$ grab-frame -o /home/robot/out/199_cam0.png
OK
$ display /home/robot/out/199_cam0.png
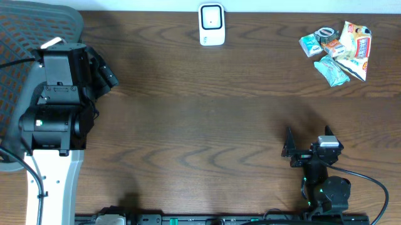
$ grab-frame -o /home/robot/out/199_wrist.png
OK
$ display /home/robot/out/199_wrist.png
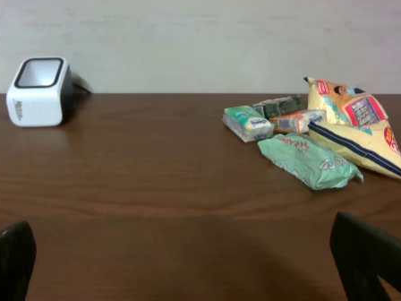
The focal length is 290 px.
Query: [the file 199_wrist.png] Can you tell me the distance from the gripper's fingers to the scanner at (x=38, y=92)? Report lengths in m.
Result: 0.449 m
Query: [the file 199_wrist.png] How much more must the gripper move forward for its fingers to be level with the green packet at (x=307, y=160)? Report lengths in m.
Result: 0.242 m
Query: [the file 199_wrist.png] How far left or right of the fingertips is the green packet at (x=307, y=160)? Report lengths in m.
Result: 0.158 m right
